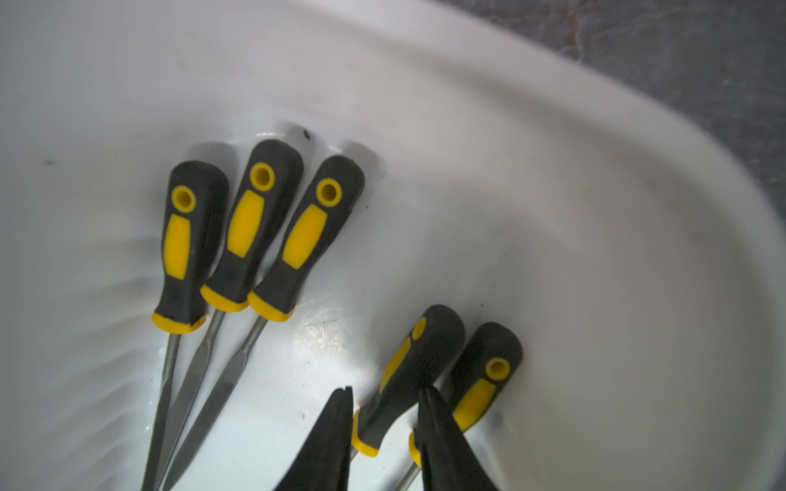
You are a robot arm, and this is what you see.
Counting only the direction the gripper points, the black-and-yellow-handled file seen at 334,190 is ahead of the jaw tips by 0.029 m.
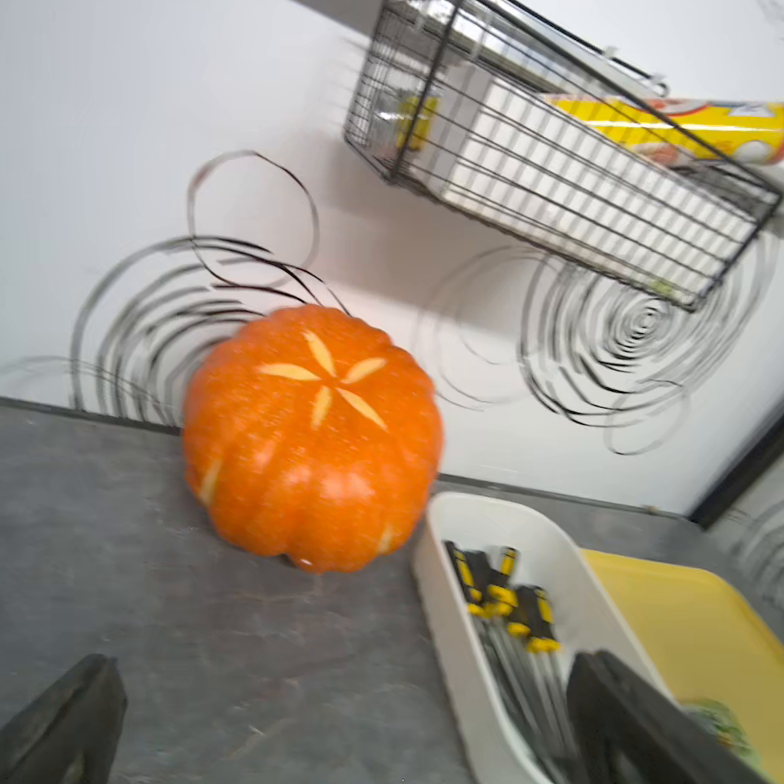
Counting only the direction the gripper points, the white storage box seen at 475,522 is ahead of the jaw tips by 0.322 m.
